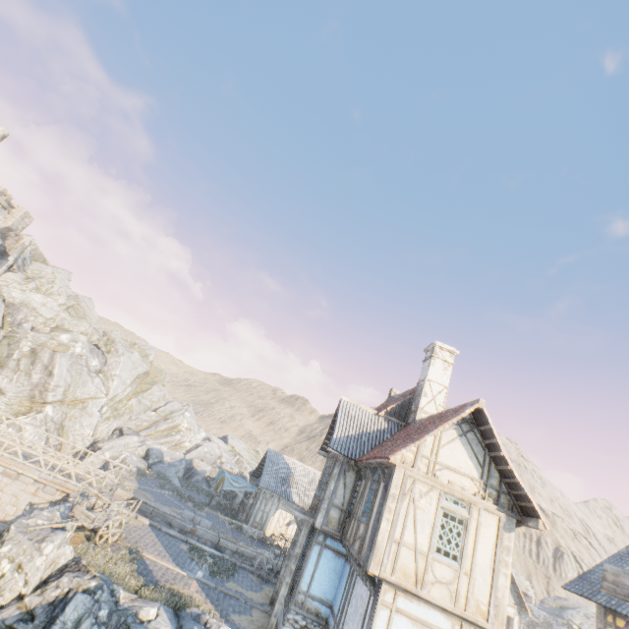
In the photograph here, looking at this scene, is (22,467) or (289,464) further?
(289,464)

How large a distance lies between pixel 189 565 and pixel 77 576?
6.43 meters

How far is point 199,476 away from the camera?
120ft

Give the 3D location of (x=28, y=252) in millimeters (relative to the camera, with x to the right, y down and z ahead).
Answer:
(-31944, -6983, 35188)

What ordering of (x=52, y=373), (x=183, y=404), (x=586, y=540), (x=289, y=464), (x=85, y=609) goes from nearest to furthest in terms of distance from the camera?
(x=85, y=609) < (x=289, y=464) < (x=52, y=373) < (x=183, y=404) < (x=586, y=540)

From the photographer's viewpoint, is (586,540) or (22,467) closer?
(22,467)

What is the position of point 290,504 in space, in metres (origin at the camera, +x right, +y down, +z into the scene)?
(-1.26, 9.94, 16.44)

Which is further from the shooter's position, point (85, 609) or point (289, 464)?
point (289, 464)

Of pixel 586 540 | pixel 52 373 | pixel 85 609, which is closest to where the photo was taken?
pixel 85 609

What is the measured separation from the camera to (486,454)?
35.9 feet

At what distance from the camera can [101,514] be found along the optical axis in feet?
44.7

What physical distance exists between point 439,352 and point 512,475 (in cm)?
843

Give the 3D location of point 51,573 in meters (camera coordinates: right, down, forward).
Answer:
(-8.52, 8.39, 10.19)

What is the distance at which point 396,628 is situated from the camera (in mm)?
8805

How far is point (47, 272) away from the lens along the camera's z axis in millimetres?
36906

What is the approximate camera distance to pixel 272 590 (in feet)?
54.3

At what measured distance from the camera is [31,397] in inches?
1216

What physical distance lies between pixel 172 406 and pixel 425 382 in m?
35.8

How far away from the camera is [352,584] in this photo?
11.4 metres

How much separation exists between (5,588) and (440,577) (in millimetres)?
12882

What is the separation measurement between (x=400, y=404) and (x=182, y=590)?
1297 centimetres

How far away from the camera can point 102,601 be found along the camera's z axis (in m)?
9.35

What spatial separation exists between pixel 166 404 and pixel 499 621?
135 ft
